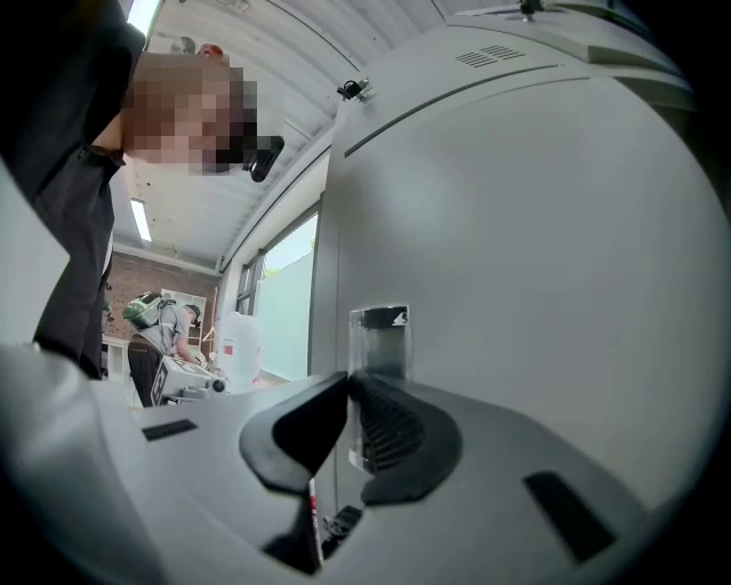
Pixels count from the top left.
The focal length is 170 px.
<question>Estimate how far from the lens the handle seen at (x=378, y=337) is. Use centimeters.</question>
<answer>11 centimetres</answer>
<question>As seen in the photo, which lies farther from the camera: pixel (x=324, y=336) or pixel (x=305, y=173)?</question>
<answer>Pixel (x=305, y=173)</answer>
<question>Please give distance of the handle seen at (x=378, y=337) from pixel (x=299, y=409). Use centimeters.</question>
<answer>6 centimetres</answer>
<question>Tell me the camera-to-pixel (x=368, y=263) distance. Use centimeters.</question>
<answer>13 centimetres</answer>
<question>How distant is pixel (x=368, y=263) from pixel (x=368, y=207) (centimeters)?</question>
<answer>5 centimetres</answer>
